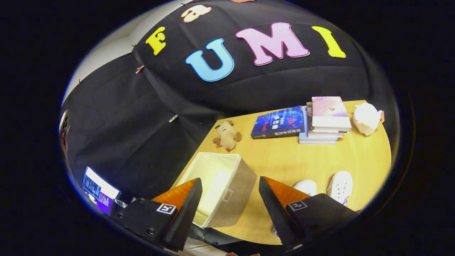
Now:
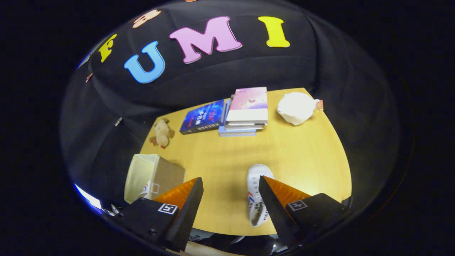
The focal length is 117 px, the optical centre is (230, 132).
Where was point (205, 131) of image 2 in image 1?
[280, 137]
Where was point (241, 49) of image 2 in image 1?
[308, 56]
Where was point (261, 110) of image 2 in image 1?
[343, 118]
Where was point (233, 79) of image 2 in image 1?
[302, 86]
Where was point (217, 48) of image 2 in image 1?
[287, 53]
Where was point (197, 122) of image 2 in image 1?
[274, 126]
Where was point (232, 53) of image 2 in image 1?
[300, 60]
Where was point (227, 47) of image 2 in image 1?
[296, 53]
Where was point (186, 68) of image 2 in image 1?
[256, 70]
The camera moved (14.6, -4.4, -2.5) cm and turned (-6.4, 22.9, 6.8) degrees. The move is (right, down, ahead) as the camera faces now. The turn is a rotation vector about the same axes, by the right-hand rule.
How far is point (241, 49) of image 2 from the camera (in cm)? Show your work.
Match in image 1: (308, 56)
Lens distortion: too large to triangulate
Depth ≈ 48.8 cm
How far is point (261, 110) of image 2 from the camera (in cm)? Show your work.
Match in image 1: (343, 118)
Lens distortion: too large to triangulate
Depth ≈ 42.8 cm
